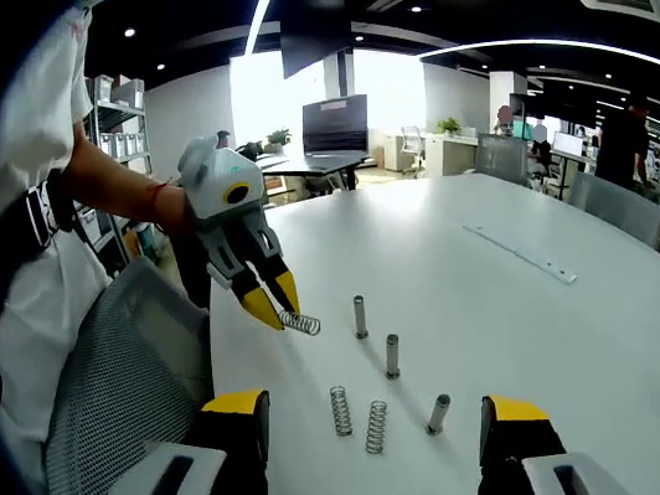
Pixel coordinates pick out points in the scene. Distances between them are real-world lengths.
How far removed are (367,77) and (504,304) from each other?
4.865 meters

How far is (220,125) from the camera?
361.2cm

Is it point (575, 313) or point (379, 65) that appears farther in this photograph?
point (379, 65)

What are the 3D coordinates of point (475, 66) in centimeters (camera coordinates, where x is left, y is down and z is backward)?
(-296.6, -415.3, -414.8)

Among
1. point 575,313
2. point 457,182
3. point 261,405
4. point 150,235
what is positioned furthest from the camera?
point 150,235

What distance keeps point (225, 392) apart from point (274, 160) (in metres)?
2.326

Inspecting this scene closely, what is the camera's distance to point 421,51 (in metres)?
3.853

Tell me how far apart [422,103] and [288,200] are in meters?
3.258

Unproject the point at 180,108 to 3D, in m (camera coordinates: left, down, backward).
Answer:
(2.441, -2.231, -3.280)

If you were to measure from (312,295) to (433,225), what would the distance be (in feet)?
1.166

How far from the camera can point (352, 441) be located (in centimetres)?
19.4

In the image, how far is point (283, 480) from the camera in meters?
0.162

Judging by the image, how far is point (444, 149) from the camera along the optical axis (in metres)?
3.425

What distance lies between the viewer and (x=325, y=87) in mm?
3883

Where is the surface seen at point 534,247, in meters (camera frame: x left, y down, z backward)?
(-0.438, -0.011, -0.447)

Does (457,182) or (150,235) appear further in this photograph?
(150,235)

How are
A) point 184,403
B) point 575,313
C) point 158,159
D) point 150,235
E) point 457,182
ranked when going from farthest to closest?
point 158,159 > point 150,235 > point 457,182 > point 575,313 > point 184,403

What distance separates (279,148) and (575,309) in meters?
3.269

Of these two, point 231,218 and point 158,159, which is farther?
point 158,159

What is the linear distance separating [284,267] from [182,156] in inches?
5.93

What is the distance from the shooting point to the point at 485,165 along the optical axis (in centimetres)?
186.8

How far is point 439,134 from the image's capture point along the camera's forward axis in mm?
3881

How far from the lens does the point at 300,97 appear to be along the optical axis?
383.7cm
